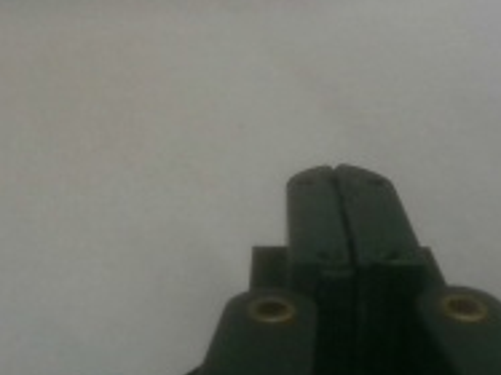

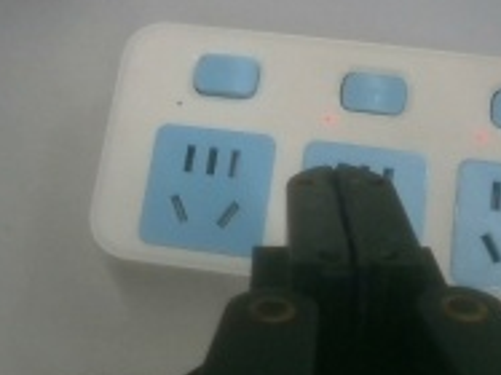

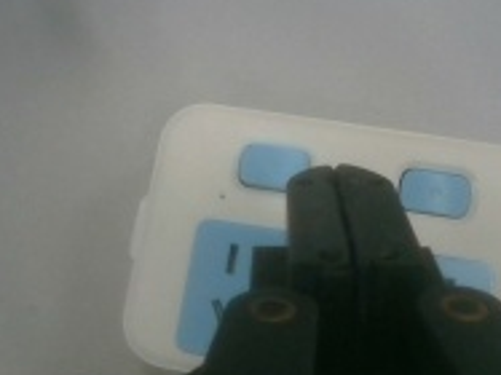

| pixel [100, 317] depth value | 18.0 centimetres |
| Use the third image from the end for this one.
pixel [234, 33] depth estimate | 19.7 centimetres |
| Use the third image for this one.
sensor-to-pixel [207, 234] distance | 15.2 centimetres |
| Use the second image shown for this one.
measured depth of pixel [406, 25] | 19.5 centimetres |
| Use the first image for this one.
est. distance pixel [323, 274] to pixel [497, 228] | 10.2 centimetres |
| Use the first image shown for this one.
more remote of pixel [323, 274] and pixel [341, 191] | Pixel [341, 191] |
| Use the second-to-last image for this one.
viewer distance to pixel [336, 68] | 16.4 centimetres |
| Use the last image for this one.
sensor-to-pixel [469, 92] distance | 18.0 centimetres |
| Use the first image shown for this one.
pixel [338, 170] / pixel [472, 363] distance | 6.6 centimetres |
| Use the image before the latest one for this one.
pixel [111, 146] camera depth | 16.6 centimetres |
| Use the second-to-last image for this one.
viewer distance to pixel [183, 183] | 16.2 centimetres |
